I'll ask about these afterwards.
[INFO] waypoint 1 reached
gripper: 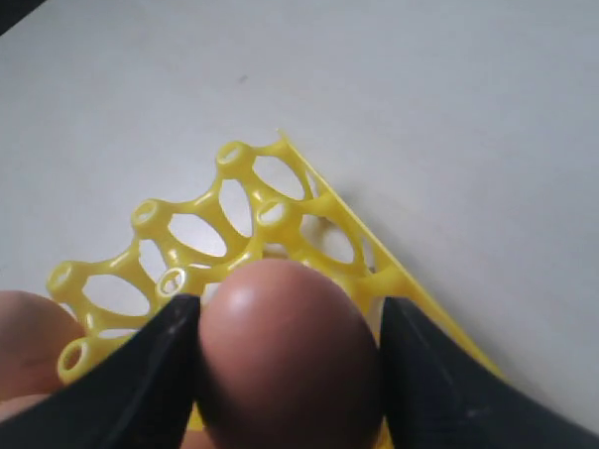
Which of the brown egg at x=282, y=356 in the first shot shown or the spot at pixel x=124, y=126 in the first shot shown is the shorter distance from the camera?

brown egg at x=282, y=356 in the first shot shown

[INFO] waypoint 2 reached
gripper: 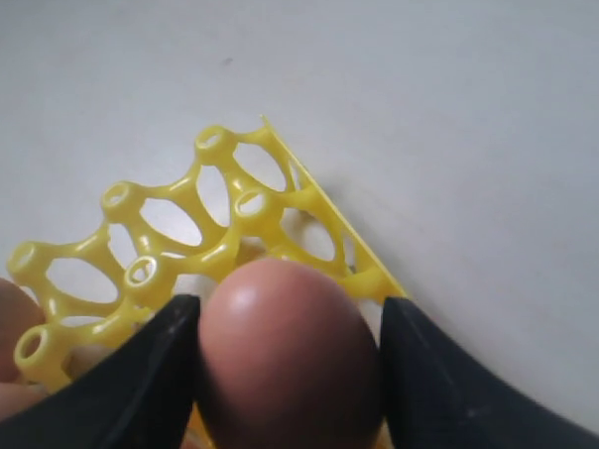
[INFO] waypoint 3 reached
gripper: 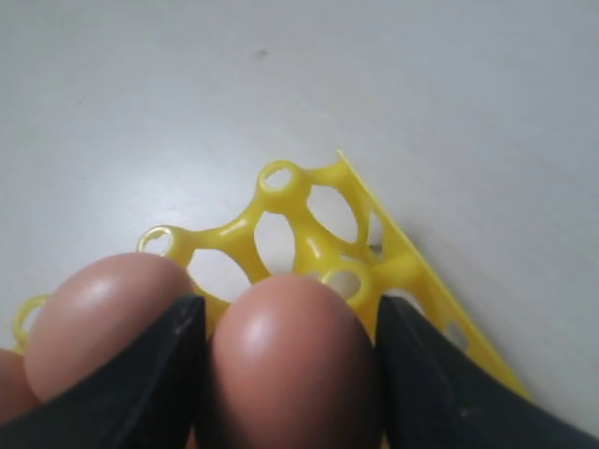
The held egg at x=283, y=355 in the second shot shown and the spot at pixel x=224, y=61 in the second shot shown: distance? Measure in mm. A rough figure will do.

269

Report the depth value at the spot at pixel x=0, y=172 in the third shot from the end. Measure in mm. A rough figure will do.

409

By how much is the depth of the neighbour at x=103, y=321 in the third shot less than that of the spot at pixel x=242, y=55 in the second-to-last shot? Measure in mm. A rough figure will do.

189

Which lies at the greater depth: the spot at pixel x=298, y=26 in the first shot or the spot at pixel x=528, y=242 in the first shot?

spot at pixel x=298, y=26 in the first shot

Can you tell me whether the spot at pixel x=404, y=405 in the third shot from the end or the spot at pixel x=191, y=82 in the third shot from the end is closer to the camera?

spot at pixel x=404, y=405 in the third shot from the end

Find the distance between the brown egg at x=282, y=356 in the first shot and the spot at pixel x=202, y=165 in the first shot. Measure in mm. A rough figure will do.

225

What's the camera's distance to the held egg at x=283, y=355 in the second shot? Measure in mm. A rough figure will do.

97

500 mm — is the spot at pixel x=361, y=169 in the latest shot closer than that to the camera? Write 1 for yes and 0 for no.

1

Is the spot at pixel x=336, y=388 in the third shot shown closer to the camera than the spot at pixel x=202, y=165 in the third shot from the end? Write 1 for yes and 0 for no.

1

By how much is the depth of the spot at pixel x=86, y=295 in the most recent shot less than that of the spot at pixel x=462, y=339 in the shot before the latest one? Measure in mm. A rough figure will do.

44

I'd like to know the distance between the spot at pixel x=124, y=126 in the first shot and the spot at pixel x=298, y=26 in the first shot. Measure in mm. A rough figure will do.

150

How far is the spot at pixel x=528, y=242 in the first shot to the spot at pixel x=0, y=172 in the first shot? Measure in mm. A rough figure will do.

404

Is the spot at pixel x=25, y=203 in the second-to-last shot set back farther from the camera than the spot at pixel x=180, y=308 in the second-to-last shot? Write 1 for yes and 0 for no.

1

